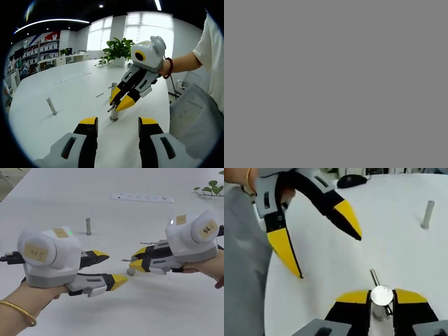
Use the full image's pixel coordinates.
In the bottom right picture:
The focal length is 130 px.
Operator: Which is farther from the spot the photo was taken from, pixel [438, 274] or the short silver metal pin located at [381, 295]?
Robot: pixel [438, 274]
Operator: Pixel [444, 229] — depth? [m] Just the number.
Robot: 0.216
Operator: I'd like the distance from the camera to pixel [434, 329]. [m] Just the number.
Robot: 0.044
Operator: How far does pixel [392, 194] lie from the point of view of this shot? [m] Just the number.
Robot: 0.348
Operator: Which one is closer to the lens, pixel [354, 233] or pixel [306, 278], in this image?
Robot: pixel [354, 233]
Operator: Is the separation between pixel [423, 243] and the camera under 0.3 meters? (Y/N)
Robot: Y
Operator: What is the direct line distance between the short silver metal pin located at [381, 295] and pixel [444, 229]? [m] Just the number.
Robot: 0.232
